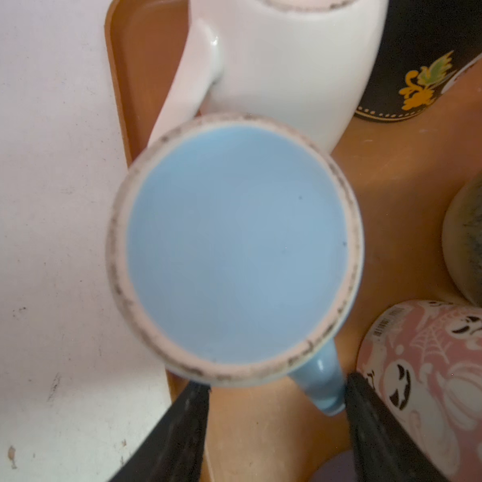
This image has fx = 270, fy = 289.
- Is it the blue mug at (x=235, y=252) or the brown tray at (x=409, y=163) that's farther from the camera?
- The more distant is the brown tray.
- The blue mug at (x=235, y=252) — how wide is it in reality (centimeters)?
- Close to 6 cm.
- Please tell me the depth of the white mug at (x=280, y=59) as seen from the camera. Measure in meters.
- Estimated at 0.08 m.
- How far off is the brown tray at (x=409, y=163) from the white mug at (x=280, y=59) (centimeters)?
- ~13 cm
